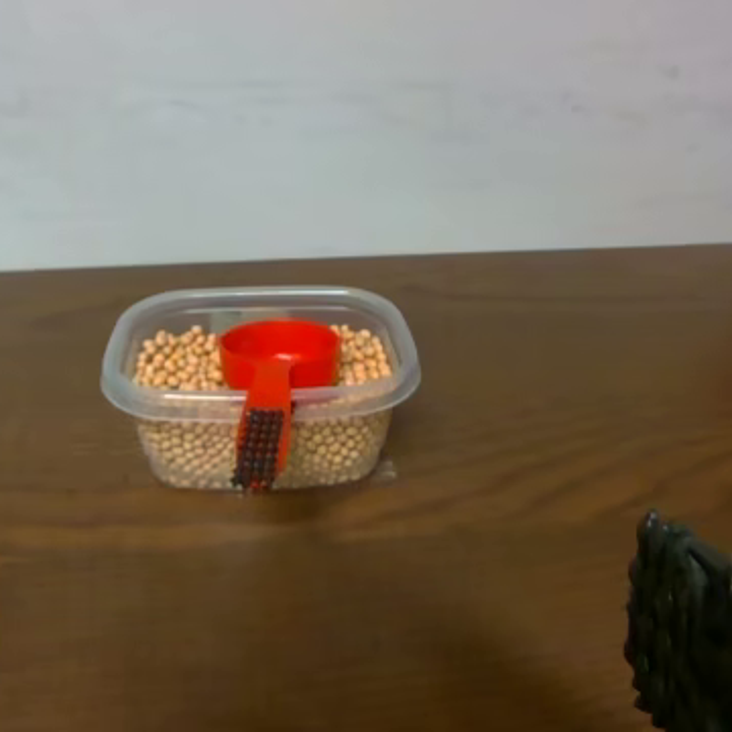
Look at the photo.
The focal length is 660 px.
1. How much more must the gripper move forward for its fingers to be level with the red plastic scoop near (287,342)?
About 10.6 inches
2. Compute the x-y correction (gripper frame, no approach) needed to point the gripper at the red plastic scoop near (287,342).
Left: 0.1 inches, then down: 2.8 inches
